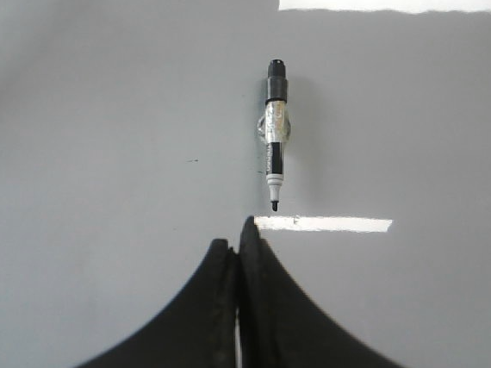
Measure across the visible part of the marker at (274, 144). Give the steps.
Actual size ≈ 13.3 cm
Opposite edges: (274, 59), (274, 210)
Size in the image = 210 - 59 = 151 px
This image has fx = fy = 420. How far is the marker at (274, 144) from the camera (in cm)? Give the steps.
Distance = focal length · actual size / size in the image = 420 · 13.3 / 151 = 37.0 cm
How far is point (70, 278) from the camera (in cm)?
35.6
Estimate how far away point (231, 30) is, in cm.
40.5
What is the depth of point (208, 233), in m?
0.366
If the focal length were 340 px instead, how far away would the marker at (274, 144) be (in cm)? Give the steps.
Distance = focal length · actual size / size in the image = 340 · 13.3 / 151 = 29.9 cm
